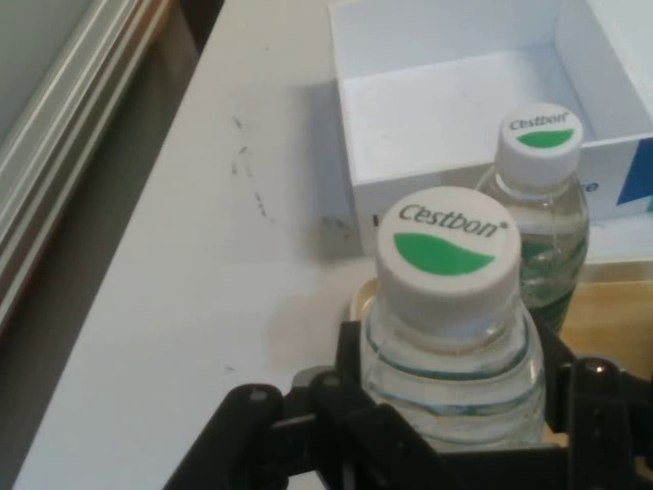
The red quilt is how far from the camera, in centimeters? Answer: I'd need a view that shows the red quilt, and this one doesn't.
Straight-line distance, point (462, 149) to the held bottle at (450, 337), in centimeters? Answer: About 37.3 cm
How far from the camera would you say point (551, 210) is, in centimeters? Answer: About 25.7 cm
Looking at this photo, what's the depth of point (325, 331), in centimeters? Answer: About 42.0 cm
